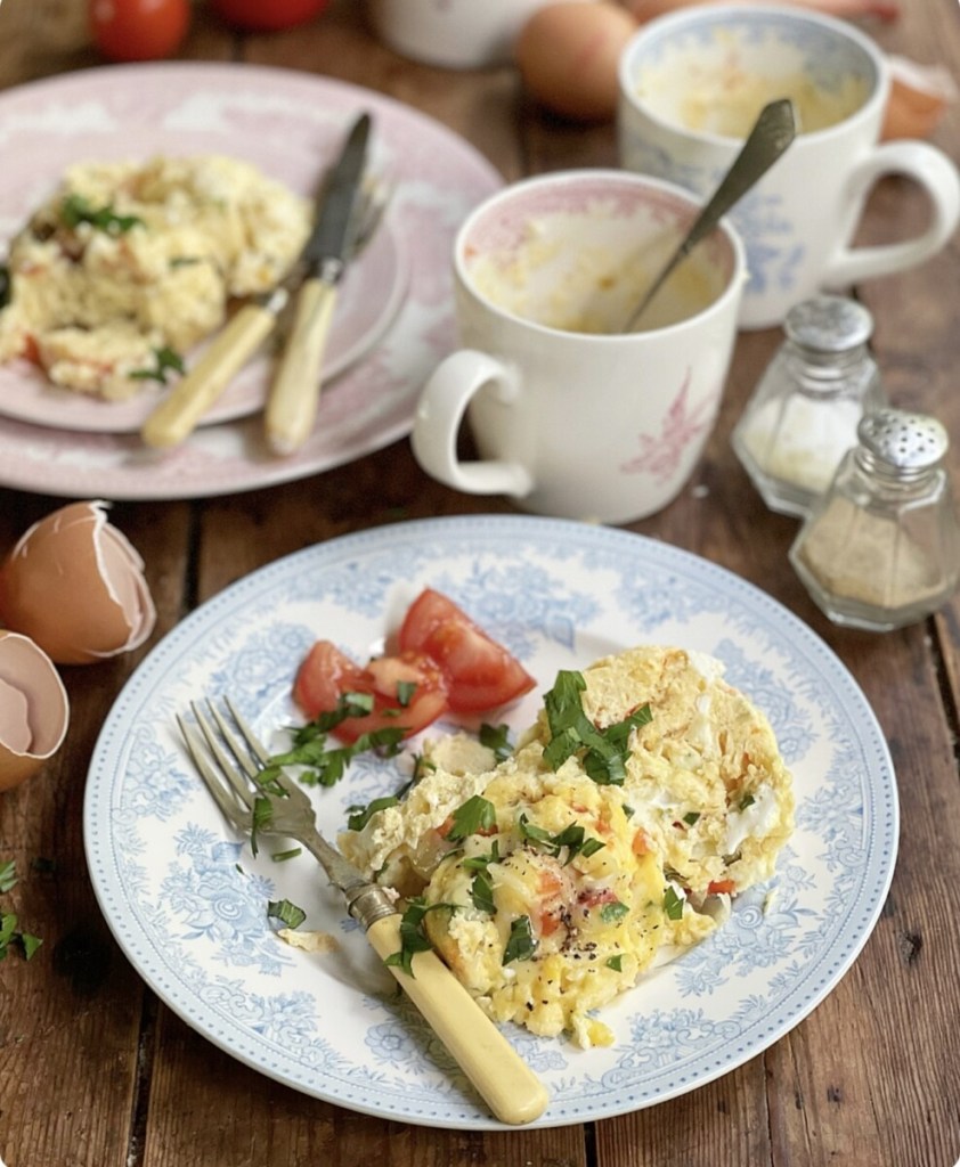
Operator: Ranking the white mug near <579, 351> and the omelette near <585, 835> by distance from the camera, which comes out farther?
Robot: white mug
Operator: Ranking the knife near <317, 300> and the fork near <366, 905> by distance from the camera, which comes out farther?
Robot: knife
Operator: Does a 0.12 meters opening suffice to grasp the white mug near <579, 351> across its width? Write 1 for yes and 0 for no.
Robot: 1
